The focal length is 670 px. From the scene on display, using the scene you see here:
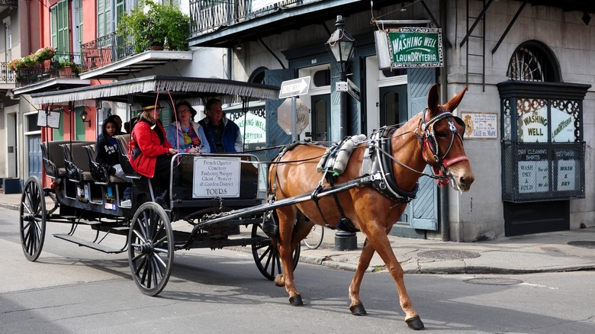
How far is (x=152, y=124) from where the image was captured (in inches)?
315

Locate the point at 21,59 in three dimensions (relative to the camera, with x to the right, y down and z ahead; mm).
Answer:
(-10706, -4190, 26031)

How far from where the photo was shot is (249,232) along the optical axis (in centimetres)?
1323

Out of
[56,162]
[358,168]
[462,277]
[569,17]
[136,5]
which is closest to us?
[358,168]

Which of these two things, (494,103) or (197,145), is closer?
(197,145)

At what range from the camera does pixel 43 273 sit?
8.73 m

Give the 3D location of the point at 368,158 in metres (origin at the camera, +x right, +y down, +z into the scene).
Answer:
(0.66, -0.08, 6.19)

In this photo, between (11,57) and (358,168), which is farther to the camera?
(11,57)

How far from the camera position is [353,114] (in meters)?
13.5

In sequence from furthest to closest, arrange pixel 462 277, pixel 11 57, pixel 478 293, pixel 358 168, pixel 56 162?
pixel 11 57 > pixel 56 162 > pixel 462 277 > pixel 478 293 > pixel 358 168

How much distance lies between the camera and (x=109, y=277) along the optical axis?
8.41m

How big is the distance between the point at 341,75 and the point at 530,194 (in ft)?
14.5

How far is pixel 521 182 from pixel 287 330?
303 inches

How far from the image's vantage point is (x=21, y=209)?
10.0 meters

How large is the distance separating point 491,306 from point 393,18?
704 centimetres

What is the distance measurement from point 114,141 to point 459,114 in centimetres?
580

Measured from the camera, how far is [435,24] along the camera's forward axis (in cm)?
1166

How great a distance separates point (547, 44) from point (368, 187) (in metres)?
8.54

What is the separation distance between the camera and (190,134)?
28.3 feet

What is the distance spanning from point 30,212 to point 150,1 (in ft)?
33.4

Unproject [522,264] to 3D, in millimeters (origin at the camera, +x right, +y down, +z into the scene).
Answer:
(3204, 1393, 9531)

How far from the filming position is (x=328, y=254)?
10.6m

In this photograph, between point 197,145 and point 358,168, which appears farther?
point 197,145
